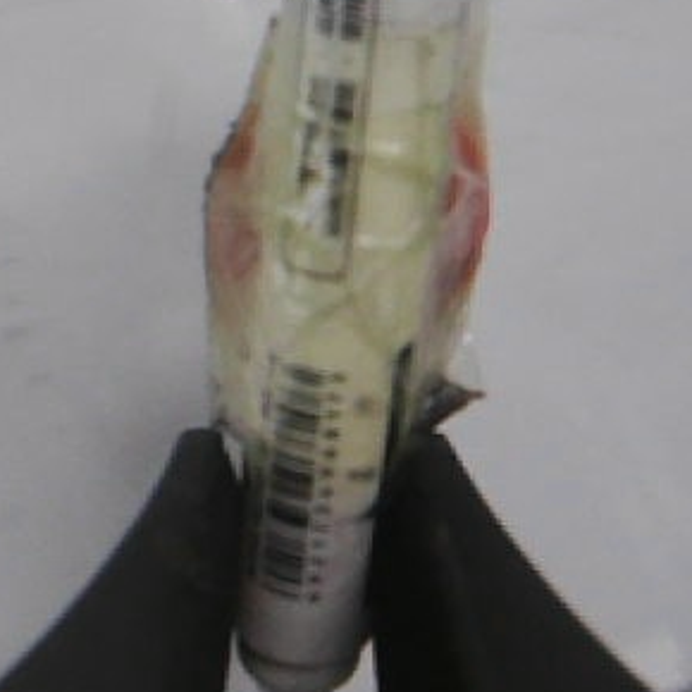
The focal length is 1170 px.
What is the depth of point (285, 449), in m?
0.102
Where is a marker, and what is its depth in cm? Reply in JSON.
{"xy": [349, 194], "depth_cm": 9.4}
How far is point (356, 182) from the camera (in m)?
0.094
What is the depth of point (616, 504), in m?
0.205
